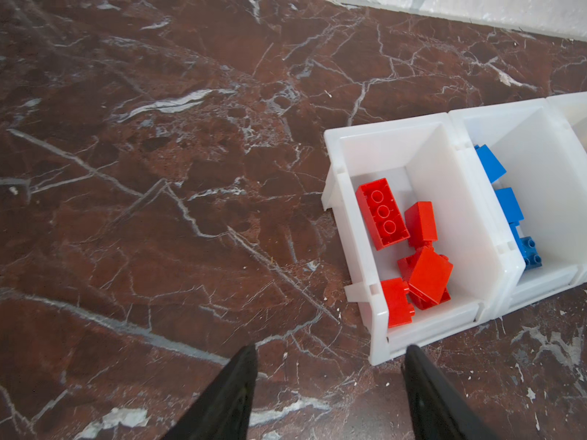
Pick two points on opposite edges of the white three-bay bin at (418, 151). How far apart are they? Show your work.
Physical size ≈ 18.6 cm
Edge pixels: (468, 108), (537, 300)
Size in pixels = √((537 − 468)² + (300 − 108)²) = 204 px
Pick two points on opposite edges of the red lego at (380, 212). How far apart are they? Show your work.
Physical size ≈ 6.5 cm
Edge pixels: (368, 183), (393, 244)
Size in pixels = √((393 − 368)² + (244 − 183)²) = 66 px
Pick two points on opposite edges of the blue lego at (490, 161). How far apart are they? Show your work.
Physical size ≈ 4.0 cm
Edge pixels: (483, 145), (499, 178)
Size in pixels = √((499 − 483)² + (178 − 145)²) = 37 px
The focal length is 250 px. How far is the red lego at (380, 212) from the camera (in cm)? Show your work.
Depth = focal length × physical size ÷ size in pixels = 250 × 6.5 ÷ 66 = 24.6 cm
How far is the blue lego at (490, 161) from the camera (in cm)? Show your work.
Depth = focal length × physical size ÷ size in pixels = 250 × 4.0 ÷ 37 = 27.0 cm
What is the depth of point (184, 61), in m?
0.295
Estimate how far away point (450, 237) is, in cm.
24.6
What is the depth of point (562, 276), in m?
0.243
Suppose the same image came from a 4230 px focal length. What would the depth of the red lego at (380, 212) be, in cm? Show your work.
Depth = focal length × physical size ÷ size in pixels = 4230 × 6.5 ÷ 66 = 416.6 cm
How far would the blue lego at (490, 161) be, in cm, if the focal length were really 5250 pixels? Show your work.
Depth = focal length × physical size ÷ size in pixels = 5250 × 4.0 ÷ 37 = 567.6 cm
